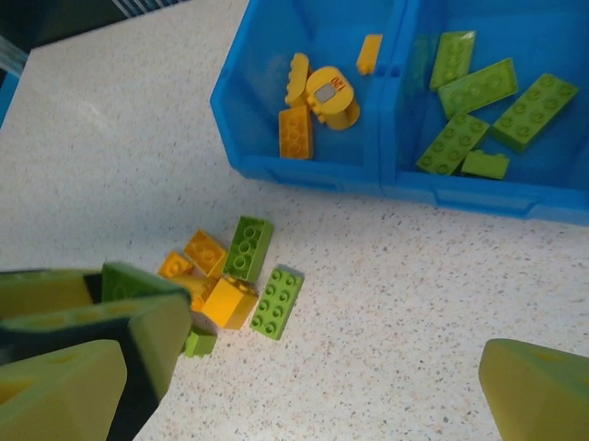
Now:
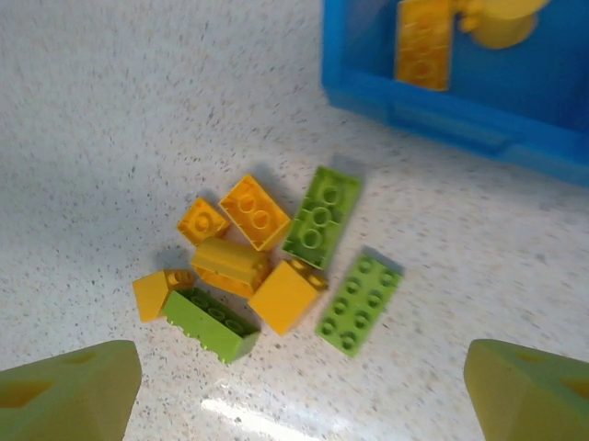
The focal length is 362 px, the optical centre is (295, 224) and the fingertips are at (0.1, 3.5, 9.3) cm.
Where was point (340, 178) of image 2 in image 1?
[254, 221]
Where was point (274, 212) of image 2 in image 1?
[217, 250]
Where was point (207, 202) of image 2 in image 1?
[178, 254]
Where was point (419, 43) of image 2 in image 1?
[292, 134]
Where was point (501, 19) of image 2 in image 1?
[331, 114]
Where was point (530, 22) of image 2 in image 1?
[356, 111]
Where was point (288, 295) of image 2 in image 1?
[225, 300]
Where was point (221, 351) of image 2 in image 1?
[189, 350]
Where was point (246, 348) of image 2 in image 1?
[206, 347]
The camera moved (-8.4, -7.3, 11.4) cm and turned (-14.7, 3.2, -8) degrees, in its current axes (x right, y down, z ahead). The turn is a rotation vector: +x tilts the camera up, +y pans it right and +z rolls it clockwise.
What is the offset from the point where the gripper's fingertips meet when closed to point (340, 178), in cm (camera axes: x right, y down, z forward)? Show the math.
Same point in image 1: (254, 221)
Lens distortion: small
Corrected for the turn = (254, 221) rotated by (14.7, -3.2, 8) degrees = (239, 118)
Shift in x = 239 − 340 = -101 px
Pixels from centre = 239 − 295 = -56 px
Depth = (focal length × move right − pixels from centre × move ahead) / shift = (362 × (-8.4) − (-56) × 11.4) / (-101) = (-3040.8 − (-638.4)) / (-101) = -2402.4 / (-101) = 23.8 cm
Right of the camera = (x − centre x) × depth / focal length = (340 − 295) × 23.8 / 362 = 3.0 cm
Down from the camera = (y − centre y) × depth / focal length = (178 − 224) × 23.8 / 362 = -3.0 cm
Offset = (right, down, depth) − fingertips = (3.0, -3.0, 23.8) − (0.1, 3.5, 9.3) = (2.9, -6.5, 14.5) cm
Between the fingers? no
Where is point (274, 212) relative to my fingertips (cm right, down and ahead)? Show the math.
Same point in image 1: (217, 250)
Lens distortion: small
Corrected for the turn = (217, 250) rotated by (14.7, -3.2, 8) degrees = (198, 143)
Shift in x = 198 − 274 = -76 px
Pixels from centre = 198 − 295 = -97 px
Depth = (focal length × move right − pixels from centre × move ahead) / shift = (362 × (-8.4) − (-97) × 11.4) / (-76) = (-3040.8 − (-1105.8)) / (-76) = -1935 / (-76) = 25.5 cm
Right of the camera = (x − centre x) × depth / focal length = (274 − 295) × 25.5 / 362 = -1.5 cm
Down from the camera = (y − centre y) × depth / focal length = (212 − 224) × 25.5 / 362 = -0.8 cm
Offset = (right, down, depth) − fingertips = (-1.5, -0.8, 25.5) − (0.1, 3.5, 9.3) = (-1.6, -4.3, 16.2) cm
Between the fingers? no
